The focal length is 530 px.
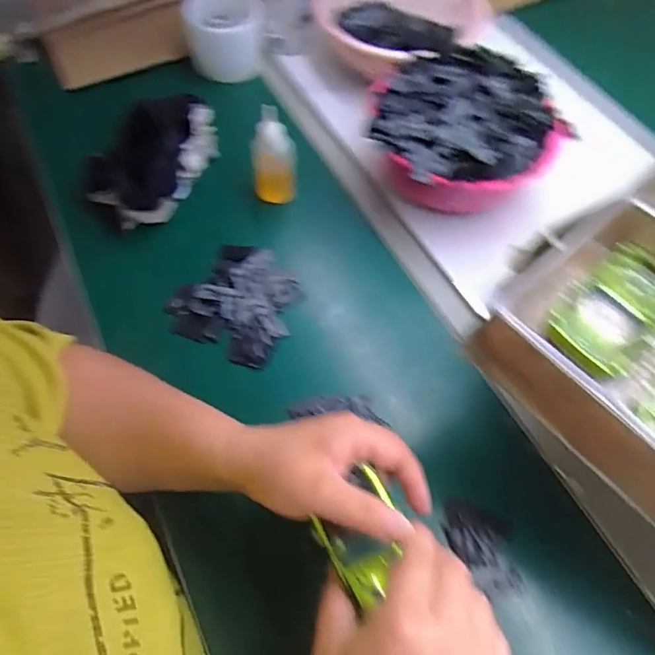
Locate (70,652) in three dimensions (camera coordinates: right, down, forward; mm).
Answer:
(-125, 158, 257)

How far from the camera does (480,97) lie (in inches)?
19.97

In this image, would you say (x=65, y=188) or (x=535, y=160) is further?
(x=65, y=188)

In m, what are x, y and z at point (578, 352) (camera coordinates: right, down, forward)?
(0.149, 0.015, 0.313)

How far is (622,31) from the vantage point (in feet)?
2.692

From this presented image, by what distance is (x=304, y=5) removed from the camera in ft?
2.126

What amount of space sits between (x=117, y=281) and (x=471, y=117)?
0.430 m

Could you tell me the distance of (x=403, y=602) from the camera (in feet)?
0.909

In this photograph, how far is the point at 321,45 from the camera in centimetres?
66.9

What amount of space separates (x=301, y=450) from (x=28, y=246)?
868mm

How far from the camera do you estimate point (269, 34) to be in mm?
690

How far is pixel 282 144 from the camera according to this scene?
0.543 m

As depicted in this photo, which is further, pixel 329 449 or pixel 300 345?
pixel 300 345

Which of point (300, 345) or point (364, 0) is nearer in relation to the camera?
point (300, 345)

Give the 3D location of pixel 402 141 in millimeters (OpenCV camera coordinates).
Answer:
(71, -175, 496)

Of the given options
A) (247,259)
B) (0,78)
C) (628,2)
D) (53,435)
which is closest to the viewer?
(53,435)

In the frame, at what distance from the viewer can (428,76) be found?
534 millimetres

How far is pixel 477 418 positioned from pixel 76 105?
60.0cm

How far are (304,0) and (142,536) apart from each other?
0.622 meters

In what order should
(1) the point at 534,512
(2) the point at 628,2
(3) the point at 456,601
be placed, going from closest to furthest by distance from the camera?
(3) the point at 456,601, (1) the point at 534,512, (2) the point at 628,2

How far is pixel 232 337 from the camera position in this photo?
494mm

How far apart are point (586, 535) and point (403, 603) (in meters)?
0.247

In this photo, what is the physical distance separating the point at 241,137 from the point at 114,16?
1.153ft
